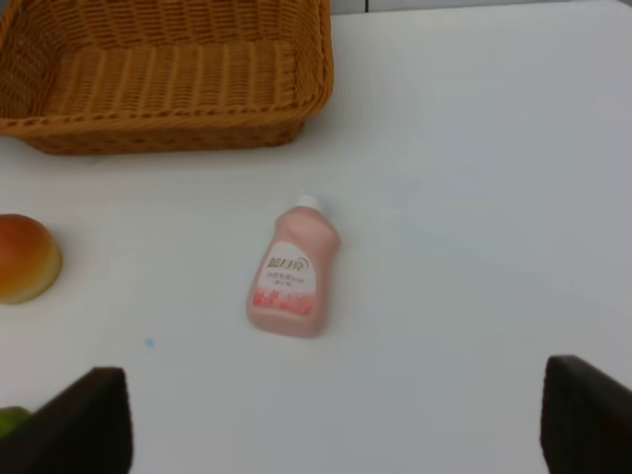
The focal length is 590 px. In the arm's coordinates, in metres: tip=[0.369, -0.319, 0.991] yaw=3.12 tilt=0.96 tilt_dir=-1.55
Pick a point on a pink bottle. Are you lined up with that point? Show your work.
Pink bottle: at (288, 296)
Where the gripper would land if it went straight down: below the image
Error right in the image ≈ -0.037 m
Error up in the image ≈ 0.143 m
Image right, in the arm's axes = (cos(yaw), sin(yaw)) = (cos(3.12), sin(3.12)) = (-1.000, 0.022)
Image up, in the arm's axes = (-sin(yaw), cos(yaw)) = (-0.022, -1.000)
Move = error right * image right + error up * image up = -0.037 * (-1.000, 0.022) + 0.143 * (-0.022, -1.000) = (0.034, -0.144) m
Target = tip + move = (0.369, -0.319) + (0.034, -0.144) = (0.403, -0.463) m
Length of the move = sqrt(0.034^2 + (-0.144)^2) = 0.148 m
Lined up (within 0.02 m)? 0.148 >= 0.02, so no
